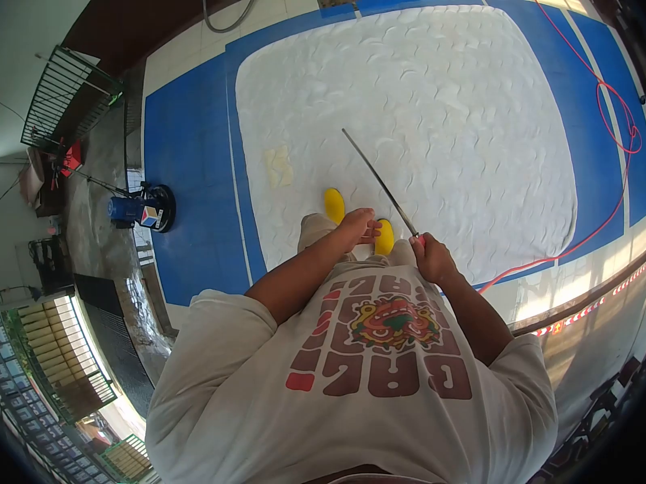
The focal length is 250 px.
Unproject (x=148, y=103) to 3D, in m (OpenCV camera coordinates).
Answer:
(-1.549, -1.173, 1.528)

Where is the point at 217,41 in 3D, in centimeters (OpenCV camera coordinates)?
(-78.8, -149.9, 128.4)

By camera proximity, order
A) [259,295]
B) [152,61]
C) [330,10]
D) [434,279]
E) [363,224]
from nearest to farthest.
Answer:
[259,295] < [434,279] < [363,224] < [330,10] < [152,61]

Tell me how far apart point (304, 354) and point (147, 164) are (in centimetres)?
218.1

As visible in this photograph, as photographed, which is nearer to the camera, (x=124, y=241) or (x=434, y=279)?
(x=434, y=279)

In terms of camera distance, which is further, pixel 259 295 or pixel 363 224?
pixel 363 224

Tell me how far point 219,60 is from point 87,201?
2.469m

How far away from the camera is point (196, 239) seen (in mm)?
1632

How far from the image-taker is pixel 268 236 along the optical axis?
1471 mm

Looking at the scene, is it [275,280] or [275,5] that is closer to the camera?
[275,280]

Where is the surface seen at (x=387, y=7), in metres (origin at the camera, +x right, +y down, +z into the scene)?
(0.459, -1.432, 0.987)

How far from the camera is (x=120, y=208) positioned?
4.087ft

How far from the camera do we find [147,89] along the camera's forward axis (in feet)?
4.911

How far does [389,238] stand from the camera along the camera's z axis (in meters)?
1.224

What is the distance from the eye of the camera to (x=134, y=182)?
1.746 m

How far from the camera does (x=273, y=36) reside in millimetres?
1192

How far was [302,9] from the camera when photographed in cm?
109.3

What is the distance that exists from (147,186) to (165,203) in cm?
31.2

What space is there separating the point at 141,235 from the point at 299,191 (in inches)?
245.48

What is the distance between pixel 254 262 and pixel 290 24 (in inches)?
63.54

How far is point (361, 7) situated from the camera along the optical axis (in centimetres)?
103.5

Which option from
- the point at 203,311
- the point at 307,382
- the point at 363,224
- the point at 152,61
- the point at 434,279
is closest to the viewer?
the point at 307,382

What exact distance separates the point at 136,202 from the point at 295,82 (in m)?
1.359
